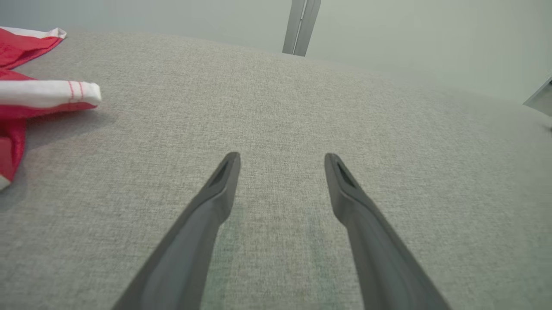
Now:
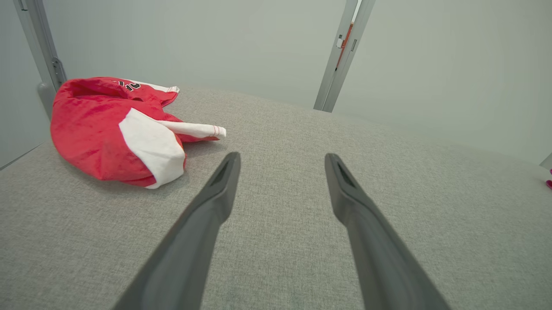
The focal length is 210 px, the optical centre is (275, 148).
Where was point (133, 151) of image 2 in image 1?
out of view
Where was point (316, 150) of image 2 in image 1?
[275, 110]
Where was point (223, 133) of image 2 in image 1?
[94, 94]
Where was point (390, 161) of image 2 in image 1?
[383, 116]
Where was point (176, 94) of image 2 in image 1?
[58, 41]
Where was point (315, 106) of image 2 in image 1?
[284, 53]
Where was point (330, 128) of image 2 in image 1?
[299, 75]
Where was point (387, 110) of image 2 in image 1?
[368, 53]
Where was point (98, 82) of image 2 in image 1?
out of view
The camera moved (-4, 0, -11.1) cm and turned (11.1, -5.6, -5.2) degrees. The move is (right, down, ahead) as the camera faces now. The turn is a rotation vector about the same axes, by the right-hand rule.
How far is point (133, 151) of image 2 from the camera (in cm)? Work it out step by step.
Match in image 1: out of view, so can't triangulate
Estimated depth: about 18.3 cm
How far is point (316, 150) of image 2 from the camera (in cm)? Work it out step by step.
Match in image 1: (275, 110)
Lens distortion: small
Corrected for the turn = (275, 110) rotated by (-11.1, 5.6, 5.2) degrees = (297, 152)
Disparity in x = 297 - 316 = -19 px
Pixels from centre = 297 - 275 = 22 px
Depth = (focal length * move right - pixels from centre * move ahead) / disparity = (210 * (-4) - 22 * (-11.1)) / (-19) = (-840 - (-244.2)) / (-19) = -595.8 / (-19) = 31.4 cm
